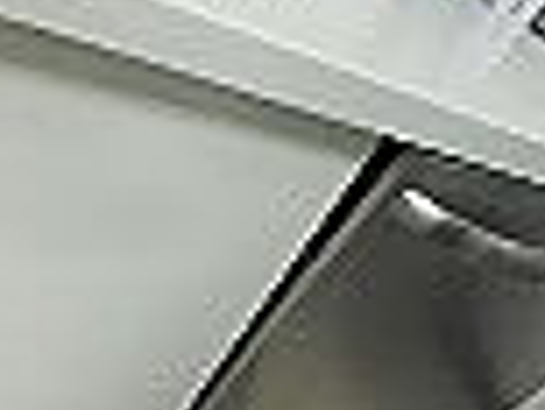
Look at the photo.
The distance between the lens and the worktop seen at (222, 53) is thirty-seven centimetres.
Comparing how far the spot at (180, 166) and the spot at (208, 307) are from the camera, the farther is the spot at (208, 307).
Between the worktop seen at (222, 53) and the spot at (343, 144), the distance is sixteen centimetres.
